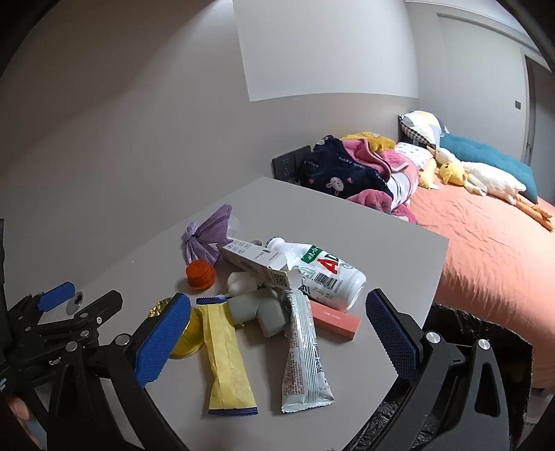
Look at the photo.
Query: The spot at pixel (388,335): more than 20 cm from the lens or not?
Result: No
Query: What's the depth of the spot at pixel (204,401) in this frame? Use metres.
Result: I'd estimate 0.163 m.
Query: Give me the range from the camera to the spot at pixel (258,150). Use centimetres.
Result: About 54.6 cm from the camera.
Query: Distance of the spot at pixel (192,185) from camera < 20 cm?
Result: No
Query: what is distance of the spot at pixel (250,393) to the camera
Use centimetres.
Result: Roughly 16.6 cm.
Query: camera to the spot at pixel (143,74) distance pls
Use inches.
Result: 10.2 in from the camera.
